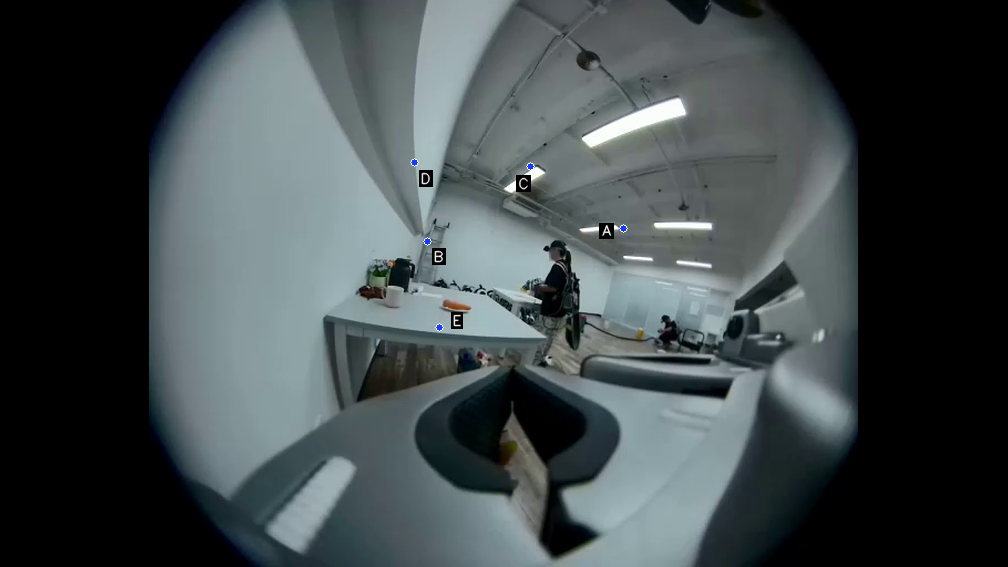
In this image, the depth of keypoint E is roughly 0.56m.
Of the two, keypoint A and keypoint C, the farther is keypoint A.
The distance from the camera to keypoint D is 0.57m.
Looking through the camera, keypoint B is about 2.98m away.
